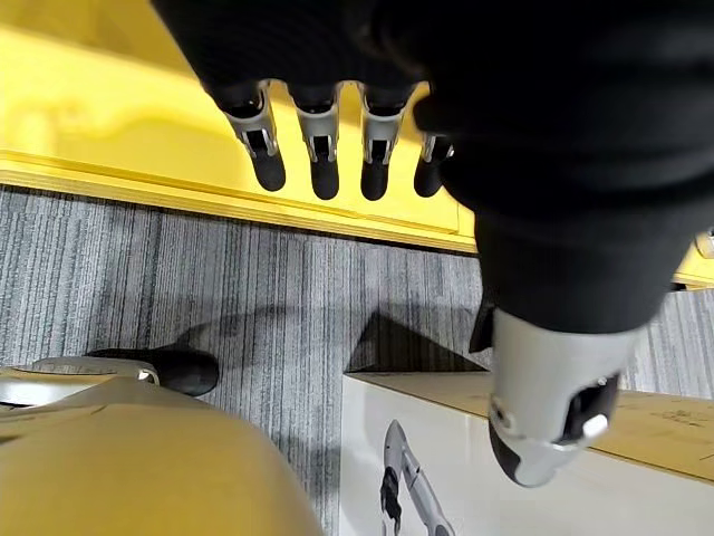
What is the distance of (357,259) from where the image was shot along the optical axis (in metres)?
0.663

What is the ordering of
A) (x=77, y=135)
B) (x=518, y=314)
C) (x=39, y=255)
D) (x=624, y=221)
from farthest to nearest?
(x=39, y=255) > (x=77, y=135) > (x=518, y=314) > (x=624, y=221)

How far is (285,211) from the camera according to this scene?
430 millimetres

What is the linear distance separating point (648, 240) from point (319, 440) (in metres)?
0.601

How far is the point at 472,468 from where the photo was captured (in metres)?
0.321

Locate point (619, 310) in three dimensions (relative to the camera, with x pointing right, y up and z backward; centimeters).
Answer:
(5.5, -0.7, -7.3)

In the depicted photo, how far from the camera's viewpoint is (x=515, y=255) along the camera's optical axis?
0.231 feet

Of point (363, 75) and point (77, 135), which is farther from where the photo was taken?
point (77, 135)

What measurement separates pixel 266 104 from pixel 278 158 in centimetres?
3.6

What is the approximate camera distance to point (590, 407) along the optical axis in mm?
90

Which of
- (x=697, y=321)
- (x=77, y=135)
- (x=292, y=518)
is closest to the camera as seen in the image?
(x=292, y=518)

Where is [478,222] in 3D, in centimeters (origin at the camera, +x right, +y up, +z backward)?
(2.4, 1.2, -7.3)

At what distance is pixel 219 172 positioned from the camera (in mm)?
375

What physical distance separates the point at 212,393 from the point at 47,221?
1.128 ft

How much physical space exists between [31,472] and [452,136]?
0.171 meters

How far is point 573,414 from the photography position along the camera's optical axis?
0.301 ft

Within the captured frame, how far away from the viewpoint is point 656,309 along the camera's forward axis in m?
0.077

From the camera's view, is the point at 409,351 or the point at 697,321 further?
the point at 697,321

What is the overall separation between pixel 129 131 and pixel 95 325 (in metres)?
0.295

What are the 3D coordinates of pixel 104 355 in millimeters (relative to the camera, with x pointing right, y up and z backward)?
(-377, -112, -482)

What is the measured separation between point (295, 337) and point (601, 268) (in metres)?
0.558

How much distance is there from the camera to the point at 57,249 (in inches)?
18.84

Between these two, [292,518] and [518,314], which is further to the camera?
[292,518]
